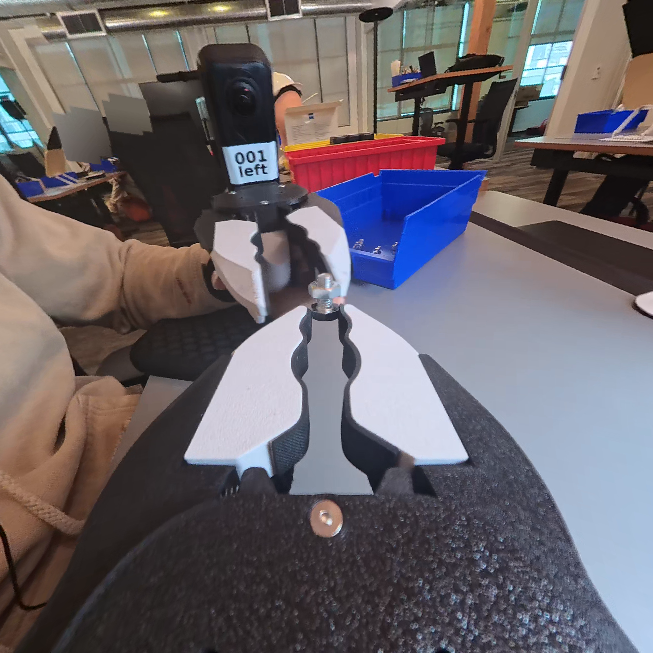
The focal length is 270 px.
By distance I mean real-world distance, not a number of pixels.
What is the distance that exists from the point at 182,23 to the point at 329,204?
7.089 meters

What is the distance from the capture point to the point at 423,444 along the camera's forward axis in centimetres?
6.6

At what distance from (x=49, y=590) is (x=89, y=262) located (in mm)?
293

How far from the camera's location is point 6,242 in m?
0.258

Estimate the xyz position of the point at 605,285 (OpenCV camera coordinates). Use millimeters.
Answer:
(347, -50, 340)

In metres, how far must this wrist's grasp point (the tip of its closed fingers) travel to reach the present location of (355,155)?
0.712

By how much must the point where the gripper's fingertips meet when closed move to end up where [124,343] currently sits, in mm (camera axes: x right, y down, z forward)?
(-1224, 110, 1518)

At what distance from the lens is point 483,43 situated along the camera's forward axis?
10.729 ft

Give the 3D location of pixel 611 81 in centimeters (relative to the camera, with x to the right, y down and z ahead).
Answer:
(374.0, -321.3, 359.2)

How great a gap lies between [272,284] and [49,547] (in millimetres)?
231

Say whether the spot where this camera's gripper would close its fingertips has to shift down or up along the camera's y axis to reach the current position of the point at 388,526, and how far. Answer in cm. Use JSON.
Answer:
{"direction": "down", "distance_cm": 4.4}

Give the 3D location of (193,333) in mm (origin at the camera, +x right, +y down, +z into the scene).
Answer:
(-155, 8, 319)

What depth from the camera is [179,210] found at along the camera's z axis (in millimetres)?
1037

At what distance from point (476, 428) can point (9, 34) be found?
801.6 centimetres

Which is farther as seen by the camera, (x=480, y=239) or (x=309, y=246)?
(x=480, y=239)

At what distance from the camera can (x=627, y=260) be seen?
1.266 ft

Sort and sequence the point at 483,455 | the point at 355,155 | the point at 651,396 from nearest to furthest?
the point at 483,455 → the point at 651,396 → the point at 355,155

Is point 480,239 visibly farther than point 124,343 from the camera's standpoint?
No

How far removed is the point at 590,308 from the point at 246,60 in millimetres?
400

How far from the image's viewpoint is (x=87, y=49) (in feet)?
15.722

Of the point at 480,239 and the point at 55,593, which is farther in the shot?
the point at 480,239

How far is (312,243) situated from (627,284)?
1.374 feet

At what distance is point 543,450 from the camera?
19.2 centimetres

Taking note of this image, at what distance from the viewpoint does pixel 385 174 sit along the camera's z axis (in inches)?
22.89

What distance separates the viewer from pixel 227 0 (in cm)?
452.4

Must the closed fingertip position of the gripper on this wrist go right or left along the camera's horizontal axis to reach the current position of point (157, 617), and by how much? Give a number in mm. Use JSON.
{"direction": "left", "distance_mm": 24}

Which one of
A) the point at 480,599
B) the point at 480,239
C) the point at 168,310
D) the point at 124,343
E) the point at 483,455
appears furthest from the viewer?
the point at 124,343
